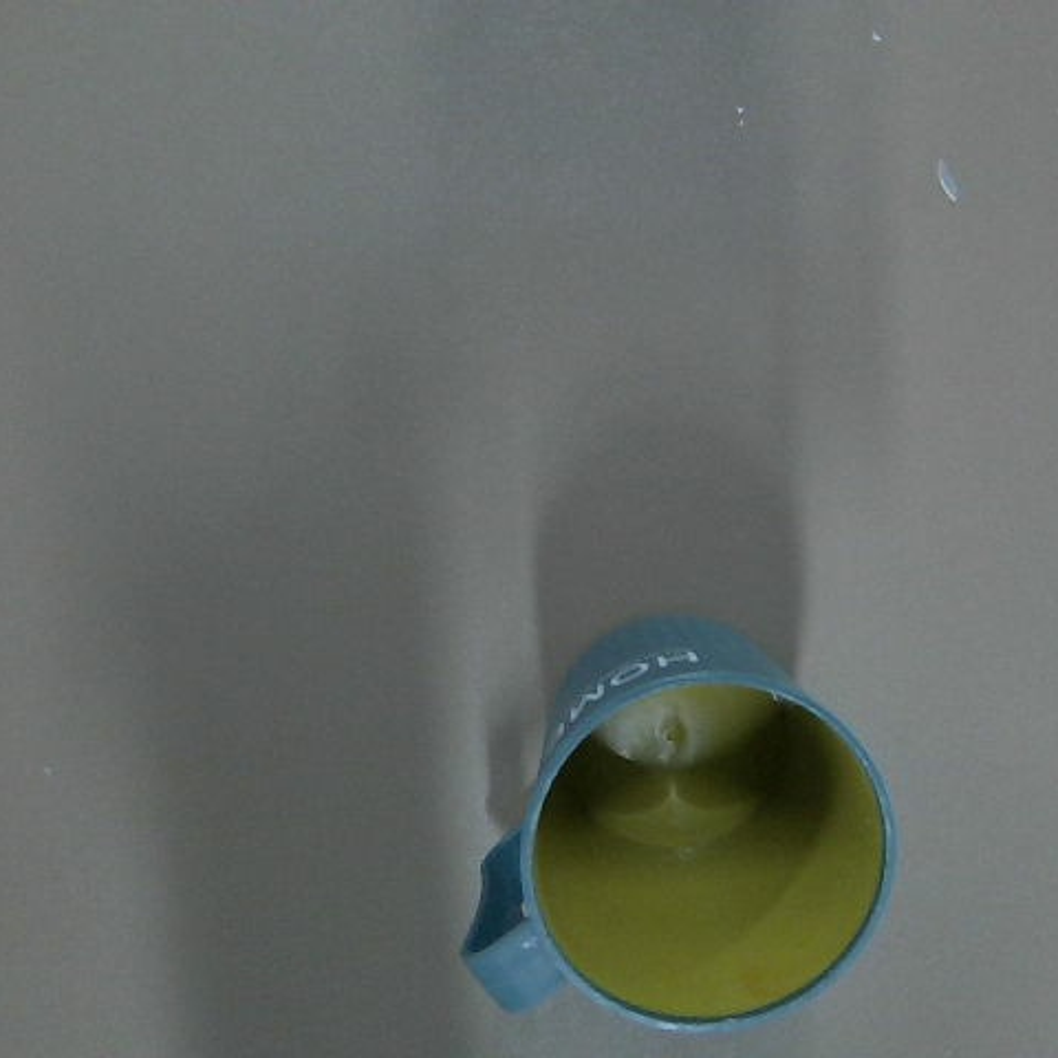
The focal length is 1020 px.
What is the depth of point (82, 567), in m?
0.313
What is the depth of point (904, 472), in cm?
32.0
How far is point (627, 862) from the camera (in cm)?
30.5
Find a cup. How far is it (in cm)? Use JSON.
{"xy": [695, 869], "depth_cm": 30.5}
